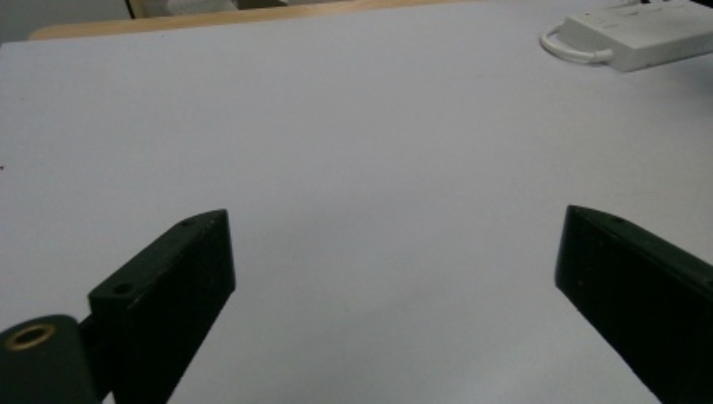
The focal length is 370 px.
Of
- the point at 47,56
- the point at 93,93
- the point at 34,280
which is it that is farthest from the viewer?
the point at 47,56

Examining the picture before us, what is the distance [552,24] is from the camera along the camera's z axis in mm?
439

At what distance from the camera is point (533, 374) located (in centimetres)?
15.0

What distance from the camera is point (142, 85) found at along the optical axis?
0.932 ft

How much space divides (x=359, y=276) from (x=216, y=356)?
0.232 ft

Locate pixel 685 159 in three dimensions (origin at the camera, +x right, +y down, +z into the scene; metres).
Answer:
(0.242, -0.031, 0.264)

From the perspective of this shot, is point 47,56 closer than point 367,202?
No

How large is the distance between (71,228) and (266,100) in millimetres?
153

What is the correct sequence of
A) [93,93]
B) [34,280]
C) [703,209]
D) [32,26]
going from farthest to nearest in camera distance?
[32,26] > [93,93] > [703,209] > [34,280]

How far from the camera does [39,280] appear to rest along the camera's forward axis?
16.5 cm

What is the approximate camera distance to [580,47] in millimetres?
382

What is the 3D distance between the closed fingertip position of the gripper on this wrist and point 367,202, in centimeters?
10.0

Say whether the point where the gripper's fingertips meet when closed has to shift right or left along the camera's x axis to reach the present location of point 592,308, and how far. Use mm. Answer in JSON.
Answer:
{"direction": "right", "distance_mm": 44}

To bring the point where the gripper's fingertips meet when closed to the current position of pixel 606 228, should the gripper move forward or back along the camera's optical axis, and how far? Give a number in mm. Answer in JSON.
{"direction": "back", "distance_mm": 34}

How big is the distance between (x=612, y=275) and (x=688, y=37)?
456 millimetres

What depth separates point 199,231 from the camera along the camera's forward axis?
3.15 inches

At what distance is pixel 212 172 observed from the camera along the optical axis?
0.222 meters

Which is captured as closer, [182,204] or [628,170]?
[182,204]

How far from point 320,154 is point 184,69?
0.157 m

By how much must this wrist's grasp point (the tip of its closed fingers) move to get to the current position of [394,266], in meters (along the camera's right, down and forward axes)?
(0.009, 0.026, 0.070)

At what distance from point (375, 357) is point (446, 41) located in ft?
1.107

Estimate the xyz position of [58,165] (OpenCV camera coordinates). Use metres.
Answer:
(-0.178, -0.021, 0.217)

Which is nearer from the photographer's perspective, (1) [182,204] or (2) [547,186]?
(1) [182,204]

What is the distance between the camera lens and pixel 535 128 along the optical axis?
278 millimetres

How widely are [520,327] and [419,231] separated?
67 millimetres

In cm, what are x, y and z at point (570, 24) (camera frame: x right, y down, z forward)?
(23.2, -18.9, 38.7)

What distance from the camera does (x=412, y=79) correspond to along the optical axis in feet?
1.042
